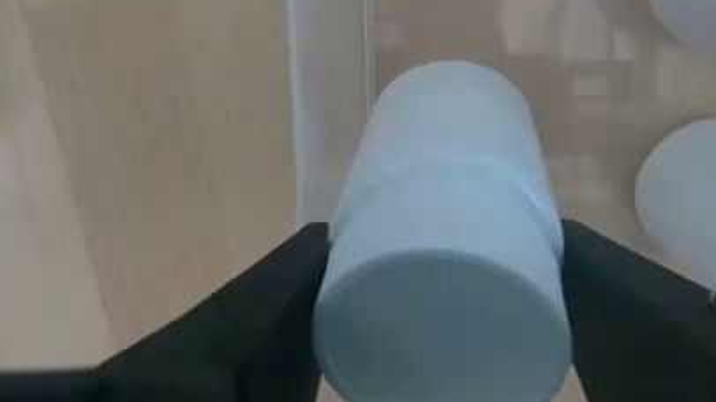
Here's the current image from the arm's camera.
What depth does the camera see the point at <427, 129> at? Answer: Approximately 107 mm
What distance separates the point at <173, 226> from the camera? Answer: Approximately 187 mm
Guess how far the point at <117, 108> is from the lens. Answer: Approximately 175 mm
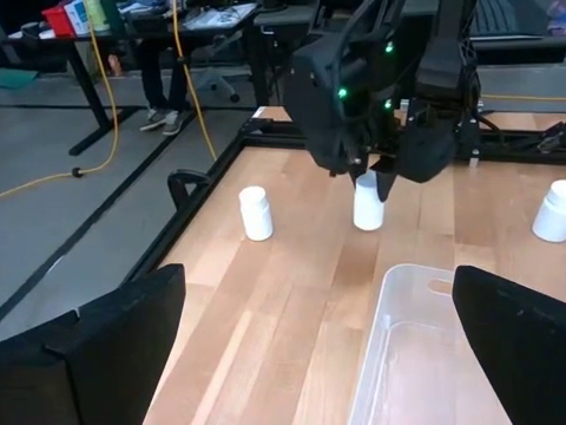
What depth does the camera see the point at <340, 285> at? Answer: Approximately 471 mm
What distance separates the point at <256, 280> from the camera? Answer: Approximately 495 mm
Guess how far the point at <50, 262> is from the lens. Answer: Approximately 1928 mm
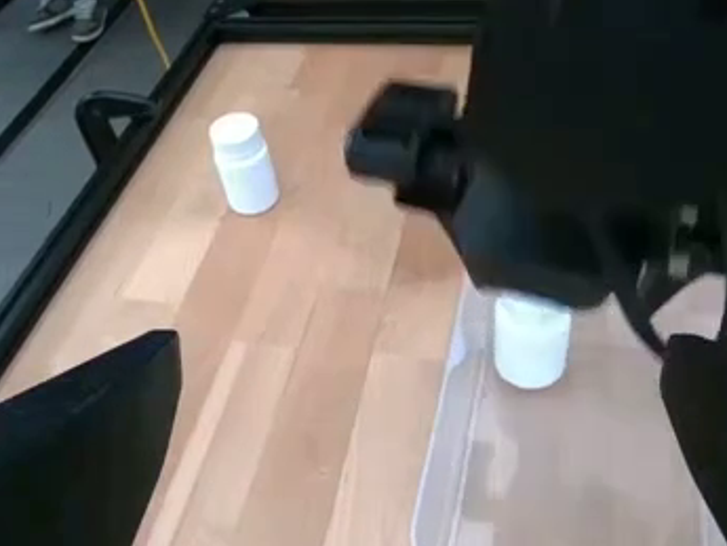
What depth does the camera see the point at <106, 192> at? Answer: Approximately 556 mm
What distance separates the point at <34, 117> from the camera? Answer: Approximately 2353 mm
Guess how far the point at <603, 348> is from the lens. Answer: Approximately 413 mm
